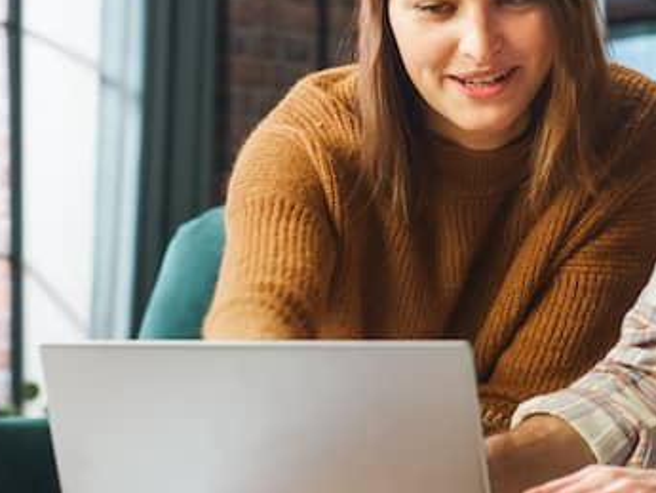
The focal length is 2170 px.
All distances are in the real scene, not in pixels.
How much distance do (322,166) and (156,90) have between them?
2767mm

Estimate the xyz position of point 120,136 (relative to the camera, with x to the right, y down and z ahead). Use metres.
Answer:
(-0.46, -0.25, 4.89)

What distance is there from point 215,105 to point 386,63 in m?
2.98

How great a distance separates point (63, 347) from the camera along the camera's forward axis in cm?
139

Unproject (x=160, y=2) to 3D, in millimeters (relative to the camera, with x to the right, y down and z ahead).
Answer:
(-377, -549, 4901)

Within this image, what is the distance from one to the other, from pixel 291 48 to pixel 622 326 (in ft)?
11.0

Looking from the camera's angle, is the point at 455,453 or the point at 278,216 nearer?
the point at 455,453

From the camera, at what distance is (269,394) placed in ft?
4.42

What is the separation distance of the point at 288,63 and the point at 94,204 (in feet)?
2.23

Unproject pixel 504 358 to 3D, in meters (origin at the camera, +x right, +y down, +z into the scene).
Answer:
(0.17, 0.11, 2.12)

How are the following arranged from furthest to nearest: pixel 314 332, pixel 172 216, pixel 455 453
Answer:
pixel 172 216 > pixel 314 332 > pixel 455 453

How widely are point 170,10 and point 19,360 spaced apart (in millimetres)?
865

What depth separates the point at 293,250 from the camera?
6.96ft

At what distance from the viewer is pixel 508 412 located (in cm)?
209

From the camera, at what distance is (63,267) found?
4.97 metres

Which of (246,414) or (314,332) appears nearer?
(246,414)

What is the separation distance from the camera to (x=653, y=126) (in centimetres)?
219

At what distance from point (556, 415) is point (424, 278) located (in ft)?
1.40

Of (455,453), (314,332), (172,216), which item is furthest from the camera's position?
(172,216)

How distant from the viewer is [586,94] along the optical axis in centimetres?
211

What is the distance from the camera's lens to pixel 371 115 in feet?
7.17

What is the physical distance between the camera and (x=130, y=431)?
1412 millimetres

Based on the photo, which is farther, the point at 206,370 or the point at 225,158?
the point at 225,158
